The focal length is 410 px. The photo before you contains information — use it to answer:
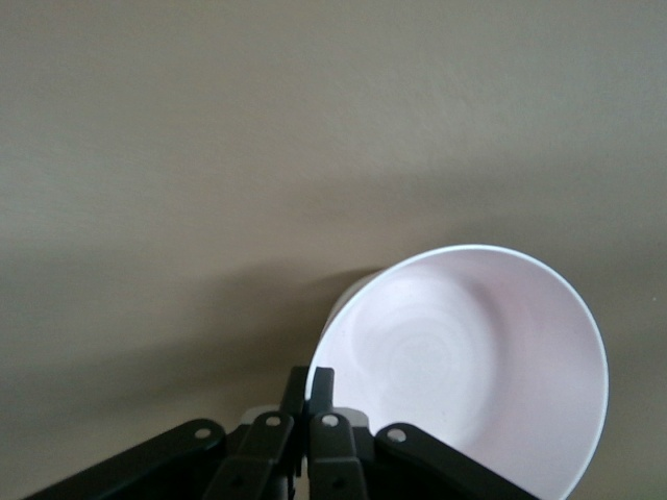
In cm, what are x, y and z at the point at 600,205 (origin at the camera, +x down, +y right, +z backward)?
(-3.8, 20.3, -30.9)

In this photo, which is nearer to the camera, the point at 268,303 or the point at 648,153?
the point at 268,303

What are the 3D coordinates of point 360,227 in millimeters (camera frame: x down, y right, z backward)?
(-18, 16, -270)

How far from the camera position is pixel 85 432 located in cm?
24.8

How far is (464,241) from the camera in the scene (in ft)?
0.95

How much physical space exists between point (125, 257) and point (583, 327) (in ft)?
0.78

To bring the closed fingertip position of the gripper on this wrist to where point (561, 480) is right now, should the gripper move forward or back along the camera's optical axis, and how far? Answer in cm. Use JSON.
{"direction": "back", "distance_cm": 1.9}

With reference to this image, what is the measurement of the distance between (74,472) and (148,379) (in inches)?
2.83

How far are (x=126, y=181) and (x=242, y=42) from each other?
106 mm

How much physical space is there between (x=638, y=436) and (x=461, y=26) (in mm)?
370

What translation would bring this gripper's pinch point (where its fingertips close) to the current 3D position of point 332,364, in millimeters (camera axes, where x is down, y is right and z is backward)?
(-15, 9, -11)

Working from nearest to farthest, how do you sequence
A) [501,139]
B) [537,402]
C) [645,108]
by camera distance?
[537,402], [501,139], [645,108]

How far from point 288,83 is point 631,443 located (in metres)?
0.41

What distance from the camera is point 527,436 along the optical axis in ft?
0.53

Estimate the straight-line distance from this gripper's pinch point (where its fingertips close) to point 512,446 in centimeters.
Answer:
8.5

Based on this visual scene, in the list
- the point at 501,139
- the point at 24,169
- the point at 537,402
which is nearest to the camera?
the point at 537,402

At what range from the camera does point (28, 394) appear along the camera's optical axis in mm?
238

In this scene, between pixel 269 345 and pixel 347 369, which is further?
pixel 269 345

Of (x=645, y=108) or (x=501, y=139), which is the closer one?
(x=501, y=139)

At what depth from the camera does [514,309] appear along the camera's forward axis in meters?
0.17

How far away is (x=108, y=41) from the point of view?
22.1 cm

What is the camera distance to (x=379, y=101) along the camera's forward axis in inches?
10.25

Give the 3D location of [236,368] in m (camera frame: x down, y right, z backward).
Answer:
(0.074, -0.066, -0.263)

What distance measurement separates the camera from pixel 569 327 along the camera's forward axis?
153 millimetres

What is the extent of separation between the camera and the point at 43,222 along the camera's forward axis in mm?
227

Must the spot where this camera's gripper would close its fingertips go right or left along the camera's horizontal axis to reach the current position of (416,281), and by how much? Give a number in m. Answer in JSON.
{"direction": "right", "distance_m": 0.046}

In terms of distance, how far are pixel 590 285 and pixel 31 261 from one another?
15.20 inches
